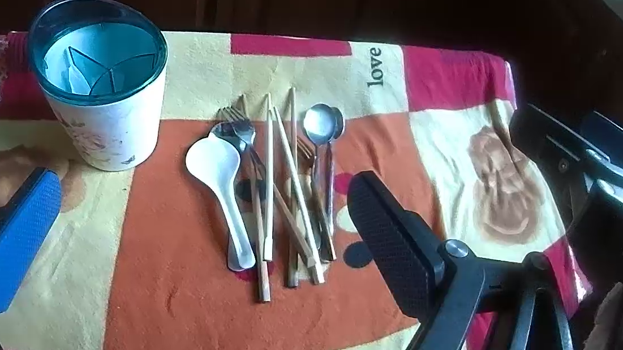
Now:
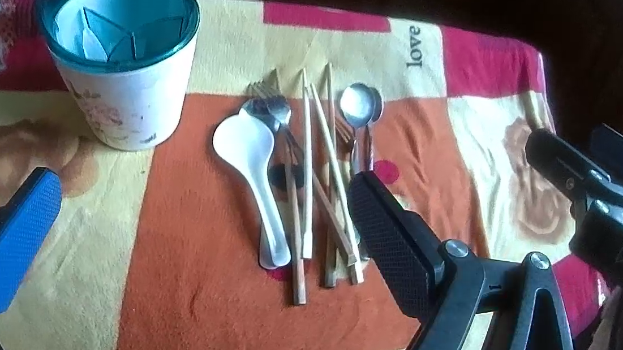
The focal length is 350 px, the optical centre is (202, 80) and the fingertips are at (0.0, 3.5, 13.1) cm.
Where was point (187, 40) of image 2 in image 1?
[157, 74]
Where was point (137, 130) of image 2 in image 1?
[117, 153]
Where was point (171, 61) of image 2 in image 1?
[144, 93]
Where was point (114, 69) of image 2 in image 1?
[94, 102]
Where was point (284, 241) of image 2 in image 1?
[249, 246]
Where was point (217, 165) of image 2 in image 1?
[190, 182]
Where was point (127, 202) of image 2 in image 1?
[111, 215]
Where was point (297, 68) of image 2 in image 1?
[262, 93]
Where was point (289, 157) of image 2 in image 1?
[254, 173]
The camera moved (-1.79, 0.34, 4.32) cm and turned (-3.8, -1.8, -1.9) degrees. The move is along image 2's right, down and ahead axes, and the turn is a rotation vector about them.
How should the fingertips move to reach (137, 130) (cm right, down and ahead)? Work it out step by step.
Same point in image 1: (117, 153)
Lens distortion: too large to triangulate
Depth ~ 27.9 cm
Right of the camera ~ -5.3 cm
Down from the camera ~ 4.1 cm
Offset = (right, down, depth) - fingertips = (-5.3, 4.1, 27.9) - (0.0, 3.5, 13.1) = (-5.3, 0.6, 14.8) cm
If I closed now, would that point be between the fingertips? no
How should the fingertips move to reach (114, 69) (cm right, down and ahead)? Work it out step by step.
Same point in image 1: (94, 102)
Lens distortion: small
Corrected for the turn = (94, 102) rotated by (3.8, 1.8, 1.9) degrees = (106, 75)
Disparity in x = 106 - 114 = -8 px, too small to triangulate
Depth ~ 21.7 cm
Right of the camera = (x - centre x) * depth / focal length = (114 - 202) * 21.7 / 350 = -5.5 cm
Down from the camera = (y - centre y) * depth / focal length = (69 - 80) * 21.7 / 350 = -0.7 cm
Offset = (right, down, depth) - fingertips = (-5.5, -0.7, 21.7) - (0.0, 3.5, 13.1) = (-5.5, -4.2, 8.6) cm
If I closed now, would that point be between the fingertips? no
